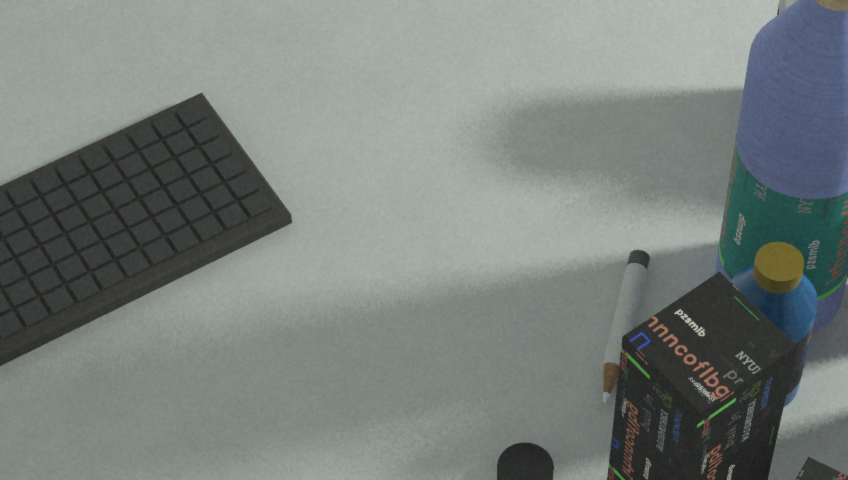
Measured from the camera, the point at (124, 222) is 1.57 m away.
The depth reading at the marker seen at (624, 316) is 1.52 m.
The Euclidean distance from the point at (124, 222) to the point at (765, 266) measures 0.45 m.
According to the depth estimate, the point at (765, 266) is 1.40 m from the camera.
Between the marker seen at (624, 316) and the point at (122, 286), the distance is 0.34 m.
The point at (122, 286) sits 1.54 m from the camera.
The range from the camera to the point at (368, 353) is 1.52 m.
